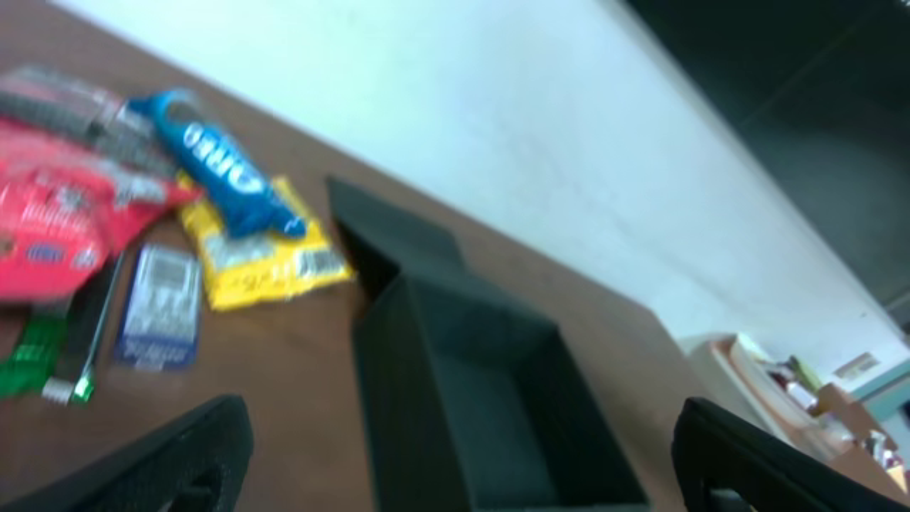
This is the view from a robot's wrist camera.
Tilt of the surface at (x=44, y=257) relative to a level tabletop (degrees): 35
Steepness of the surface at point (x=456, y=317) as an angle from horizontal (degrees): 88
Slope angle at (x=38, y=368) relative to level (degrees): 64
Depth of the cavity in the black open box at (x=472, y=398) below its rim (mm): 78
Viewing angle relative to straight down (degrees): 65
